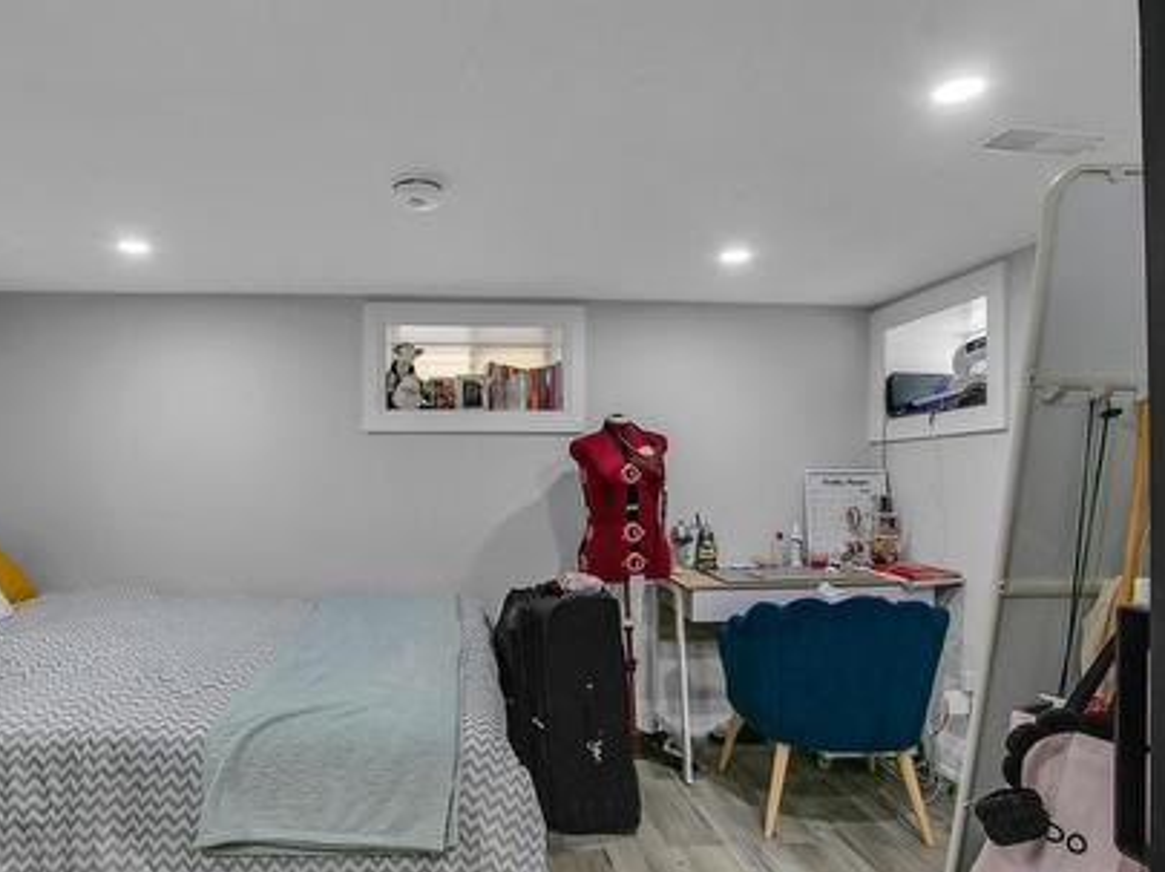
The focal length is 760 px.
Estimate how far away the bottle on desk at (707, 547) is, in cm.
378.5
